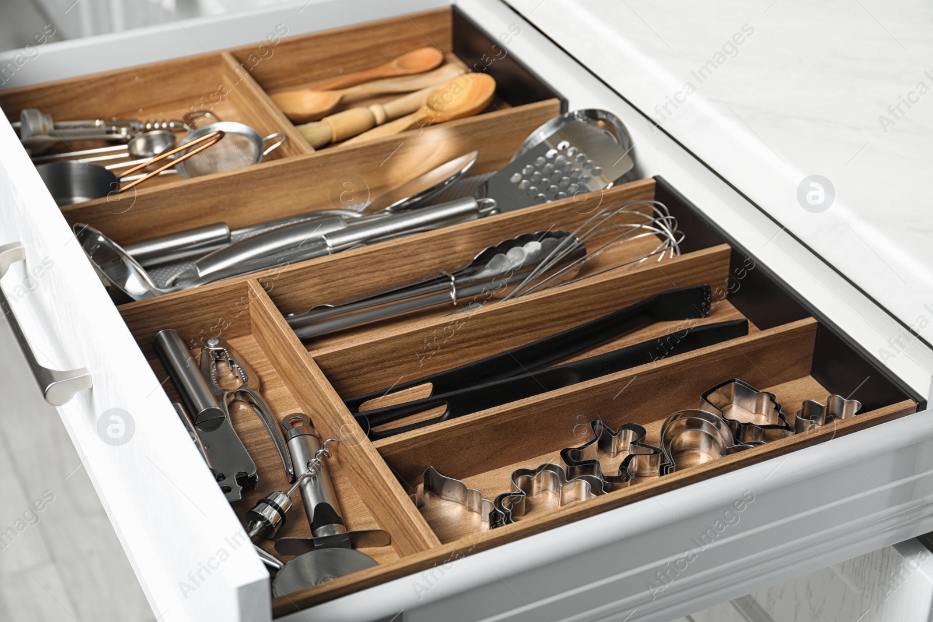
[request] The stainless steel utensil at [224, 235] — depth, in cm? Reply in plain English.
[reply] Looking through the camera, the stainless steel utensil at [224, 235] is about 114.4 cm away.
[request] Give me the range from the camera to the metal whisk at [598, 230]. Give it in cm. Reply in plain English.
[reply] The range from the camera to the metal whisk at [598, 230] is 113.5 cm.
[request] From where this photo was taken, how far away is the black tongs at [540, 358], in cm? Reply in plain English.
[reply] The camera sees the black tongs at [540, 358] at a depth of 100.9 cm.
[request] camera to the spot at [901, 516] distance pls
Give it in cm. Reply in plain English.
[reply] The depth of the spot at [901, 516] is 92.0 cm.
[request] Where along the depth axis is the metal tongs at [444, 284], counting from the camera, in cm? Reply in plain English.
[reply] Relative to the camera, the metal tongs at [444, 284] sits at a depth of 105.9 cm.
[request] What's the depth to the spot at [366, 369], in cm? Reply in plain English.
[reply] Measured from the camera, the spot at [366, 369] is 99.7 cm away.
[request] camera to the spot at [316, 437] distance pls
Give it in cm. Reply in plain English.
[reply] The spot at [316, 437] sits 95.3 cm from the camera.
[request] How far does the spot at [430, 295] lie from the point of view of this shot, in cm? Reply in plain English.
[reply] Seen from the camera, the spot at [430, 295] lies at a depth of 106.0 cm.
